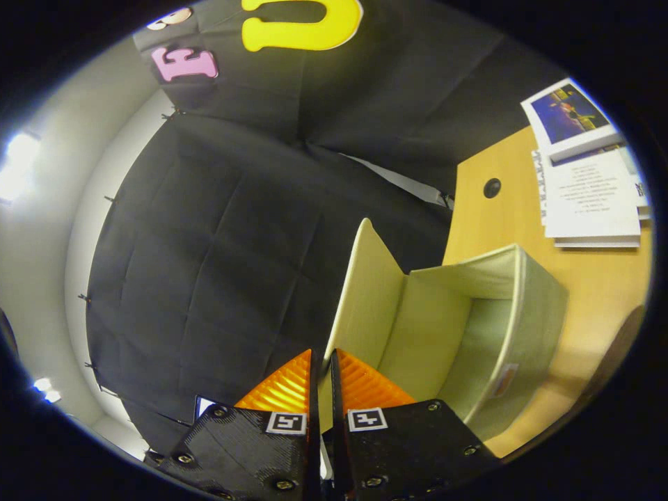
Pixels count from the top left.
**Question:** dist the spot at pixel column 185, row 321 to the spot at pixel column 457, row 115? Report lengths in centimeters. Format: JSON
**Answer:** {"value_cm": 122.0}

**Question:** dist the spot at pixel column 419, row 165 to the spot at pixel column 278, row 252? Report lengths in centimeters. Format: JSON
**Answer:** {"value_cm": 65.3}

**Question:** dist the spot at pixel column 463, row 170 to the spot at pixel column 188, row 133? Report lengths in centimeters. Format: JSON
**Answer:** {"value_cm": 120.0}

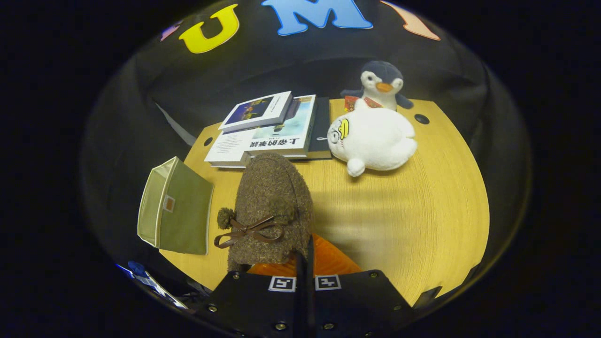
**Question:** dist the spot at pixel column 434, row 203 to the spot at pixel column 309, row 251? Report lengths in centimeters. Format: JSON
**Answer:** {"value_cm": 32.3}

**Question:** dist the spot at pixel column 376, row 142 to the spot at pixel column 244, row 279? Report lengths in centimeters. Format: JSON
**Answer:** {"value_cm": 28.9}

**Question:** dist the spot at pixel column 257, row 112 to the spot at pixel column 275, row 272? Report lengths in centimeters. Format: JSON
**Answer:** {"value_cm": 45.8}

